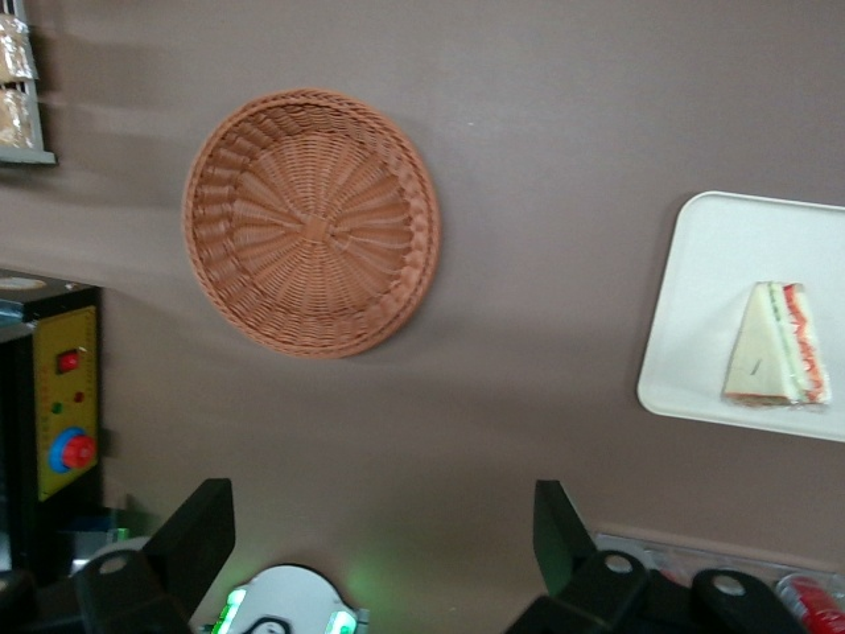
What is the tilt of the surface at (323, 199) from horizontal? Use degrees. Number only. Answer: 3
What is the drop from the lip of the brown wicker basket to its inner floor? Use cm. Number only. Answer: 5
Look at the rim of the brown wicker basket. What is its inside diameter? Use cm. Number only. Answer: 28
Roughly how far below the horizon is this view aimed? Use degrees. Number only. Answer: 76
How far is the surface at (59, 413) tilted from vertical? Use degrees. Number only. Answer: 1
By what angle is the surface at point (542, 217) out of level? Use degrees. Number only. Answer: 0
